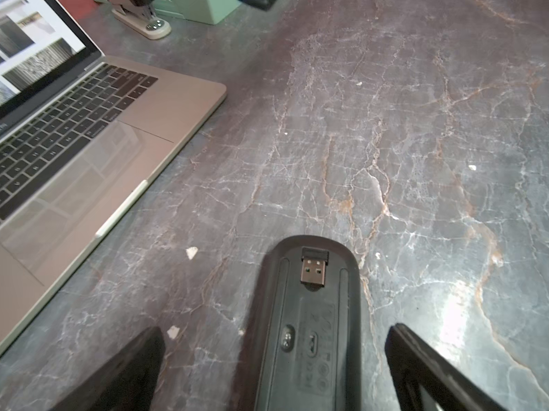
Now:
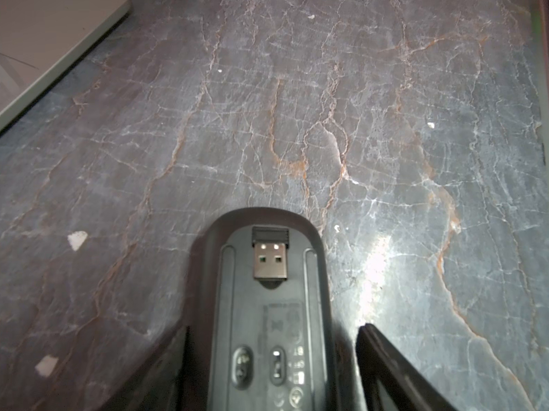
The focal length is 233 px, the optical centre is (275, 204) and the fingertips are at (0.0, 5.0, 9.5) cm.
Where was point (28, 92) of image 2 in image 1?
[168, 158]
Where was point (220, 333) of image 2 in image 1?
[274, 315]
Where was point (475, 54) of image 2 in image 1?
[525, 98]
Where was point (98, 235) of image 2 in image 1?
[204, 250]
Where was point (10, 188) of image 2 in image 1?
[155, 217]
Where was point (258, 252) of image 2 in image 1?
[305, 265]
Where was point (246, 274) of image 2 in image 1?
[295, 279]
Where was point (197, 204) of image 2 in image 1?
[268, 231]
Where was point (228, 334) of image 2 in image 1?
[279, 317]
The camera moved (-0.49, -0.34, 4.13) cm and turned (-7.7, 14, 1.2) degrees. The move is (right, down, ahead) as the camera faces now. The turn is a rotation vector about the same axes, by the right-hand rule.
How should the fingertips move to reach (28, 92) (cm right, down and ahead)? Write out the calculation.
Same point in image 1: (168, 158)
Lens distortion: small
With the camera's turn undone = (168, 158) rotated by (7.7, -14, -1.2) degrees = (80, 117)
Shift in x = 80 - 28 = 52 px
Pixels from centre = 80 - 275 = -195 px
Depth = (focal length * move right - pixels from centre * move ahead) / shift = (233 * (-0.49) - (-195) * 4.13) / 52 = (-114.17 - (-805.35)) / 52 = 691.18 / 52 = 13.3 cm
Right of the camera ~ -14.1 cm
Down from the camera ~ -6.0 cm
Offset = (right, down, depth) - fingertips = (-14.1, -6.0, 13.3) - (0.0, 5.0, 9.5) = (-14.1, -11.0, 3.8) cm
Between the fingers? no
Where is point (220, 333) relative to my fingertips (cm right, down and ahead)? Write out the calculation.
Same point in image 1: (274, 315)
Lens distortion: small
With the camera's turn undone = (274, 315) rotated by (7.7, -14, -1.2) degrees = (219, 282)
Shift in y = 282 - 333 = -51 px
Pixels from centre = 282 - 204 = 78 px
Depth = (focal length * move down - pixels from centre * move ahead) / shift = (233 * (-0.34) - 78 * 4.13) / (-51) = (-79.22 - 322.14) / (-51) = -401.36 / (-51) = 7.9 cm
Right of the camera ~ -1.8 cm
Down from the camera ~ 4.1 cm
Offset = (right, down, depth) - fingertips = (-1.8, 4.1, 7.9) - (0.0, 5.0, 9.5) = (-1.8, -0.9, -1.6) cm
Between the fingers? maybe
